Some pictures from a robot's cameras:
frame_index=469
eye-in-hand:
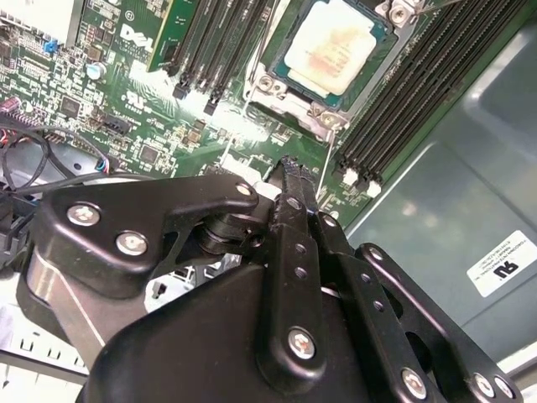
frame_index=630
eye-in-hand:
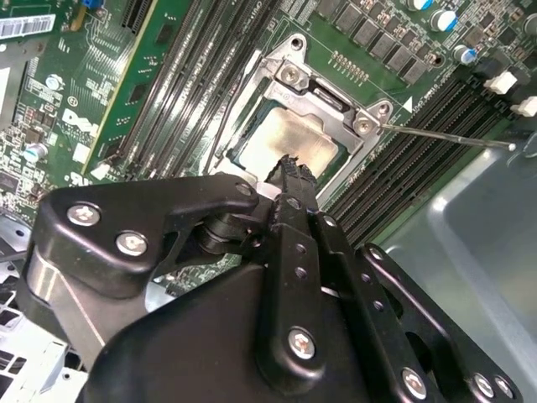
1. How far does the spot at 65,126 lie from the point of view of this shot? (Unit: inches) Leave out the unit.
7.2
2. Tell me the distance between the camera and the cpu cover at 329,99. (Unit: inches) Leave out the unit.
6.5
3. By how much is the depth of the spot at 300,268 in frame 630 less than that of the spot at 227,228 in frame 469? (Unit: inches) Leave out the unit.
0.9
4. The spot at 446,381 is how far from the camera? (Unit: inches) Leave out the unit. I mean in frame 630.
3.3
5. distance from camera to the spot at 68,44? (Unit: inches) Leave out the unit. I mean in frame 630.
6.3
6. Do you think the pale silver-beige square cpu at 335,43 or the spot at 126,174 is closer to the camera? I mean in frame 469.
pale silver-beige square cpu at 335,43
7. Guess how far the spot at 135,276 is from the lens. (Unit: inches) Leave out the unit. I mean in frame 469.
2.6
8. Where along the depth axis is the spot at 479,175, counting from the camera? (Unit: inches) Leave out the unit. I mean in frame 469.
6.9
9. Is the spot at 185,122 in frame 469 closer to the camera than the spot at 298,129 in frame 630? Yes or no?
No
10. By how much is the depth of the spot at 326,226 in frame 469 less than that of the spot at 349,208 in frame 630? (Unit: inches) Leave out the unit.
3.1
